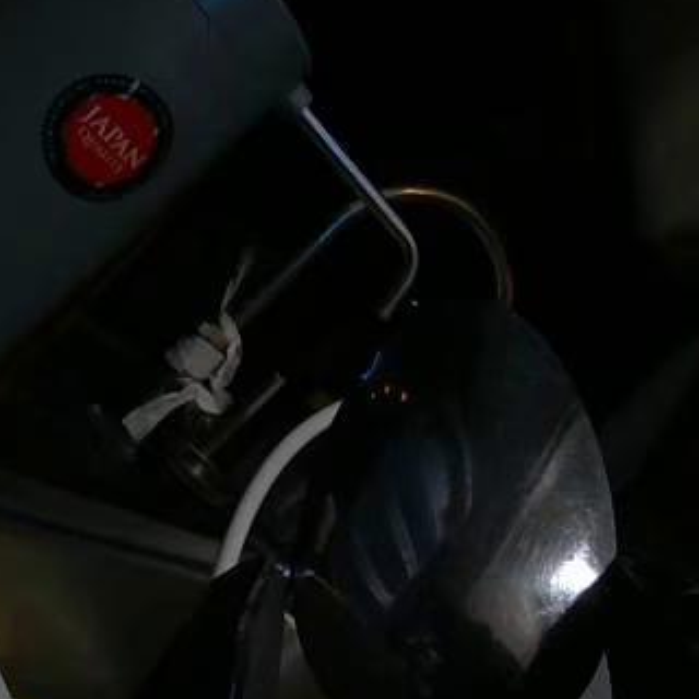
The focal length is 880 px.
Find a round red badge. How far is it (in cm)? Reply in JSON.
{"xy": [105, 140], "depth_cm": 31.0}
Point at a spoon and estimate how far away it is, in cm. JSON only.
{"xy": [488, 512], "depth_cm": 10.6}
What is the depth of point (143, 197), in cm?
33.7
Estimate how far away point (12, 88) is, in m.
0.294
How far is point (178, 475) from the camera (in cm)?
65.0
